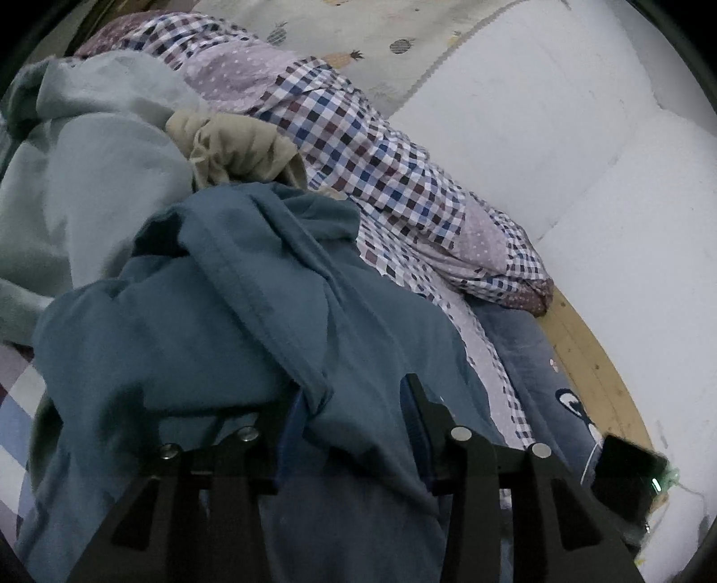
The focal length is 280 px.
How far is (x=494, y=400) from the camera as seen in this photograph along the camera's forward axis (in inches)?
22.74

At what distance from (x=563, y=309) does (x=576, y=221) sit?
61.2cm

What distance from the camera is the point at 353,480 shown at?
132 millimetres

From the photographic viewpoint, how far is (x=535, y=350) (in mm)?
830

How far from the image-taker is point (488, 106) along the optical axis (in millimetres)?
854

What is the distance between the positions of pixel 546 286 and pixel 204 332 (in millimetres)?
1192

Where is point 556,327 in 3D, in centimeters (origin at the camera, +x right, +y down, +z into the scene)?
(91.2, 7.1, 99.5)

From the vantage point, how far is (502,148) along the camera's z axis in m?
0.984

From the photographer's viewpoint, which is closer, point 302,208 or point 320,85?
point 302,208

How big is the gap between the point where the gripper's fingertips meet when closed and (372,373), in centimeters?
5.2

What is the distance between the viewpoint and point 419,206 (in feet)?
2.248

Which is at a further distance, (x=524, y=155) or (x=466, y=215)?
(x=524, y=155)

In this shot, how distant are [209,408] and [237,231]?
95mm

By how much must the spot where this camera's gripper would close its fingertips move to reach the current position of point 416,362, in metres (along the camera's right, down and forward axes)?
(0.061, 0.014, 0.128)

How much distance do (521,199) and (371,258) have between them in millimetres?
1177

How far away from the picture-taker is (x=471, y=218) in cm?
75.7

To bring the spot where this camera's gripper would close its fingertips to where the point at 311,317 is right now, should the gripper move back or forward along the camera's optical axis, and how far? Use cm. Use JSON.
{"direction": "forward", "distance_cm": 2.3}

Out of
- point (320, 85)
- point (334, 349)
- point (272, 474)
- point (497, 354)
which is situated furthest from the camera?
point (497, 354)

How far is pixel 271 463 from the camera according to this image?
0.067 metres

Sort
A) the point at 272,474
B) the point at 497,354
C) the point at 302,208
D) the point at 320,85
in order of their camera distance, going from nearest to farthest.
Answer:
the point at 272,474
the point at 302,208
the point at 320,85
the point at 497,354

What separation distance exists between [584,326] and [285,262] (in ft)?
4.149

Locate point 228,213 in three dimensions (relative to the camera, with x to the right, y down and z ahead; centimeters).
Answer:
(-6.8, -5.4, 13.4)

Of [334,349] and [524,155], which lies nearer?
[334,349]

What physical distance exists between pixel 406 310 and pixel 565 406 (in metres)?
0.730

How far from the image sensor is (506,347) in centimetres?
87.3

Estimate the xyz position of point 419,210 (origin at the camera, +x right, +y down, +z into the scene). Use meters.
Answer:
(0.176, -0.270, 0.690)

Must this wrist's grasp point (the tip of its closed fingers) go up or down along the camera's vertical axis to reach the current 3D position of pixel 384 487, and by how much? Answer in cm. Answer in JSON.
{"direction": "down", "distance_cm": 7.0}
